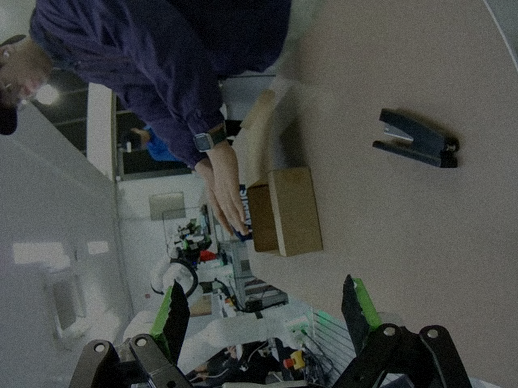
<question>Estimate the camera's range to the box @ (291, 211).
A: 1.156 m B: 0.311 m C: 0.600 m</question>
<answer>C</answer>
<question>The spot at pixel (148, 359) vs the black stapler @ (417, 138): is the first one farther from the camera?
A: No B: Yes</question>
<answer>A</answer>
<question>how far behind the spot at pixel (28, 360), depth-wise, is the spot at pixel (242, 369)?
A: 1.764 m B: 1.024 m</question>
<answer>B</answer>
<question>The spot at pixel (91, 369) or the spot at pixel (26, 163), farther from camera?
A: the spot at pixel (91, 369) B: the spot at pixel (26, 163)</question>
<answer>B</answer>
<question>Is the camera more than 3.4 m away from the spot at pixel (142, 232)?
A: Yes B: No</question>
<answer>A</answer>
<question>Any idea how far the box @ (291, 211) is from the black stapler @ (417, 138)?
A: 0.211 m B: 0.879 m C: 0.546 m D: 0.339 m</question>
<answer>D</answer>
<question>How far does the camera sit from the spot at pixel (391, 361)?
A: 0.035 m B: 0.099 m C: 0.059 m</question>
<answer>B</answer>
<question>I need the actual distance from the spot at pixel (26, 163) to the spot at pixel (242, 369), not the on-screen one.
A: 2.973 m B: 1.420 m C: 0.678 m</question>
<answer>A</answer>
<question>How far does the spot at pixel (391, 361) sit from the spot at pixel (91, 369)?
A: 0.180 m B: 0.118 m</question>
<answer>B</answer>
